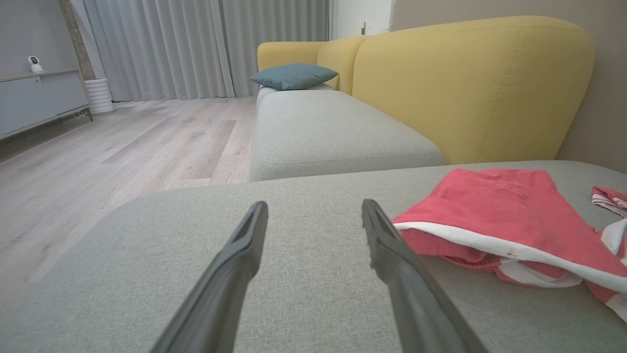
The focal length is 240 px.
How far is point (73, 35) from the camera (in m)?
2.31
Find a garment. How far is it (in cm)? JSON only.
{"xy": [495, 221], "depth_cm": 22.2}
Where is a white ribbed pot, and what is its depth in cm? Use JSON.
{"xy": [101, 107], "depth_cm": 255.5}
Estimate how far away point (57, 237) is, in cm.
84.9
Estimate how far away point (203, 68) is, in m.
3.26
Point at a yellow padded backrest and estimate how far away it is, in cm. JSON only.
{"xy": [480, 81], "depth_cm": 60.2}
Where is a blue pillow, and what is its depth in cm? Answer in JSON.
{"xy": [295, 76], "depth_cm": 158.5}
